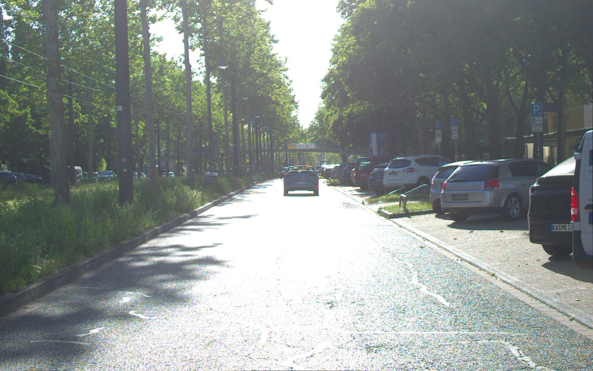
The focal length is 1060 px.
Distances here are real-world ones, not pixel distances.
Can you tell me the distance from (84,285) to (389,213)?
19186 millimetres

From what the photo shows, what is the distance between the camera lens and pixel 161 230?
2200 centimetres

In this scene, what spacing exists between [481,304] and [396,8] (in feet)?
139

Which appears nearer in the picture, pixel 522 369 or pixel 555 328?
pixel 522 369

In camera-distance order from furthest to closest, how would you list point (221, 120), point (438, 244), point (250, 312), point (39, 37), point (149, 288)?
point (39, 37), point (221, 120), point (438, 244), point (149, 288), point (250, 312)

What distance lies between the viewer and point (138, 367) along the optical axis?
8064 mm

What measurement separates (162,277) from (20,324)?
4.26 m

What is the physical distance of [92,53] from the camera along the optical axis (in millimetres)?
67878

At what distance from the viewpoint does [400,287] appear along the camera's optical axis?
43.6 feet

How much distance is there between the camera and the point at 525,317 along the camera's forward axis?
10.5m

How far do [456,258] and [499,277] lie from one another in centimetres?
300

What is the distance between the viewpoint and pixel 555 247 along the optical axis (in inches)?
614

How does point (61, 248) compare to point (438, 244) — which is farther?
point (438, 244)

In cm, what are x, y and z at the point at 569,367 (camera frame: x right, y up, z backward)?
(207, -139, -797)

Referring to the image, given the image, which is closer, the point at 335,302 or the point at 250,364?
the point at 250,364

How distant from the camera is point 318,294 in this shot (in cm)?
1243

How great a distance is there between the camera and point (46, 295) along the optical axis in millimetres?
11839

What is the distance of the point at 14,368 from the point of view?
796 cm

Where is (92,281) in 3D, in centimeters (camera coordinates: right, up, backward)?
(-264, -130, -1388)

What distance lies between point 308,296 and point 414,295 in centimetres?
126

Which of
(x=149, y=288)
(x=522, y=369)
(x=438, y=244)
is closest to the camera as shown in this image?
(x=522, y=369)

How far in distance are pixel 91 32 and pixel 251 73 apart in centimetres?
1653

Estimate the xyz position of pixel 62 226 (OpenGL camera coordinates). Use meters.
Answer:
(-3.37, -0.64, -15.36)
